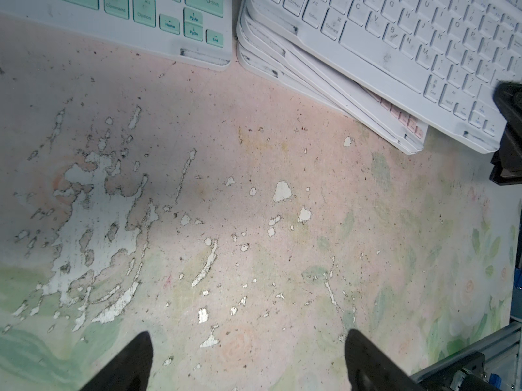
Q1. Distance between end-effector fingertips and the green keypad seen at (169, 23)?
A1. 0.189m

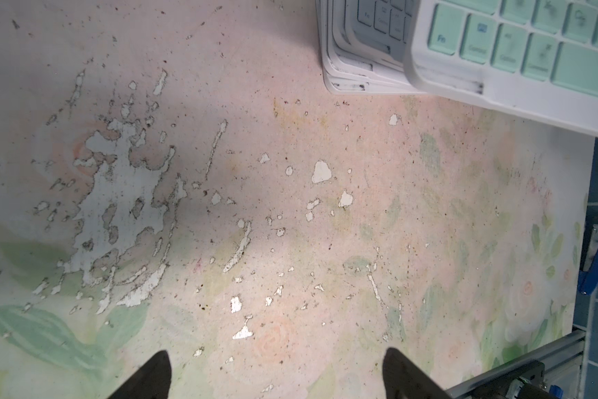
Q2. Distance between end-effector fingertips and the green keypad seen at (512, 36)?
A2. 0.167m

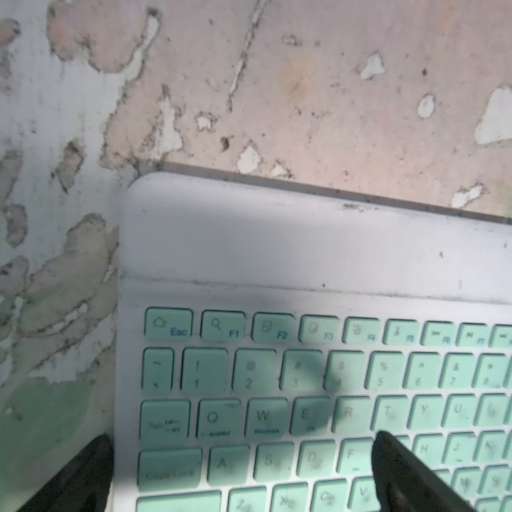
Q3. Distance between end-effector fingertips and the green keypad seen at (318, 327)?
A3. 0.040m

